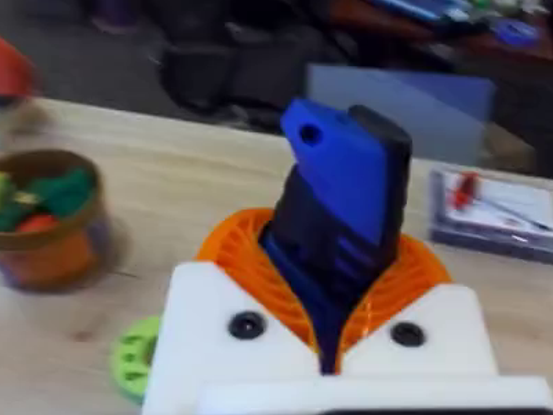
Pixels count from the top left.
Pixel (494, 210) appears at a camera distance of 64.7 centimetres.
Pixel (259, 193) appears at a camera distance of 71.0 centimetres.
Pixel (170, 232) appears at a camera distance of 64.9 centimetres.
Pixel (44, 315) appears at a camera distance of 55.4 centimetres.
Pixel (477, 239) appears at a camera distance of 63.2 centimetres.
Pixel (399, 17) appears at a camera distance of 147.3 centimetres.
